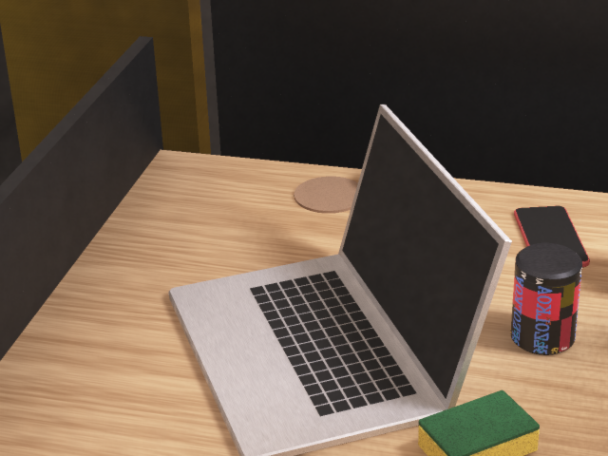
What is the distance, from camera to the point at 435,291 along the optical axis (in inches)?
56.07

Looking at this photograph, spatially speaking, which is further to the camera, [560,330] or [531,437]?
[560,330]

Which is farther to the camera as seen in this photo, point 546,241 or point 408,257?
point 546,241

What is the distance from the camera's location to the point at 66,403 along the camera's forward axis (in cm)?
143.6

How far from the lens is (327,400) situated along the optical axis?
1407 mm

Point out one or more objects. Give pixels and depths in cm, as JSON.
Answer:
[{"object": "can", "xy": [545, 298], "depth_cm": 144.3}, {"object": "sponge", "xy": [480, 429], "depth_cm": 132.4}]

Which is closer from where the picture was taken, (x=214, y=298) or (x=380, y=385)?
(x=380, y=385)

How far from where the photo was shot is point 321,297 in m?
1.579

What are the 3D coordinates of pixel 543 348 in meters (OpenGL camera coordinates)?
(0.272, -0.136, -1.477)

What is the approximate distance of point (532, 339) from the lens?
1476 mm

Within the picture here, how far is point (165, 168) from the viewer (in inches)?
74.88

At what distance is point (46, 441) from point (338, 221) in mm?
546

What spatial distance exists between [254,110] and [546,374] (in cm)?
95.1

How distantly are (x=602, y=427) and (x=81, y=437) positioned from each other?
0.553m

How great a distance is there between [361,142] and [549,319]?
2.744 feet

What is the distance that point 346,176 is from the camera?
186.7 centimetres

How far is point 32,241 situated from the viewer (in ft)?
5.109

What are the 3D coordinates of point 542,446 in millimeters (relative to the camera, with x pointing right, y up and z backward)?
(248, -227, -1351)
